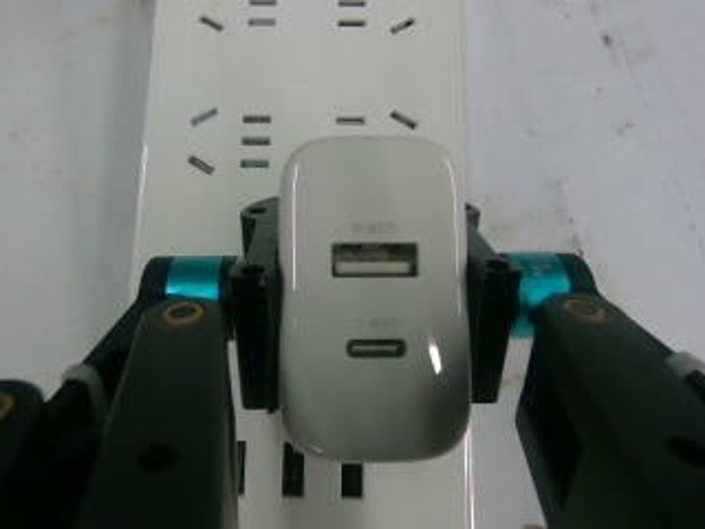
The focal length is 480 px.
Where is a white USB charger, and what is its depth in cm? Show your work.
Pixel: (373, 298)
Edges: (375, 137), (375, 461)
Apparent span = 461 - 137 = 324 px
Real span ≈ 6.0 cm
Depth = focal length * real span / apparent span = 480 * 6.0 / 324 = 8.9 cm
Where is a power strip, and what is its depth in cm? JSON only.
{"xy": [307, 67], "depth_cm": 13.2}
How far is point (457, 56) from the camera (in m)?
0.131
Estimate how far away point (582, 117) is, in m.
0.160
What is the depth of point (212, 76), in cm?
13.2
